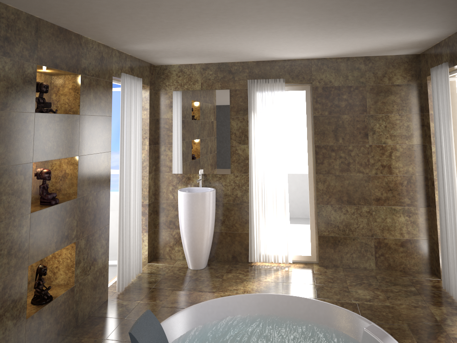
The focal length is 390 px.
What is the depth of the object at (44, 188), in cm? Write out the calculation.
Endpoints: (43, 168), (50, 205)
Physical span ≈ 29.9 cm
Span in the image = √((50 - 43)² + (205 - 168)²) = 38 px
Distance = focal length × physical span / span in the image = 390 × 29.9 / 38 = 306.9 cm
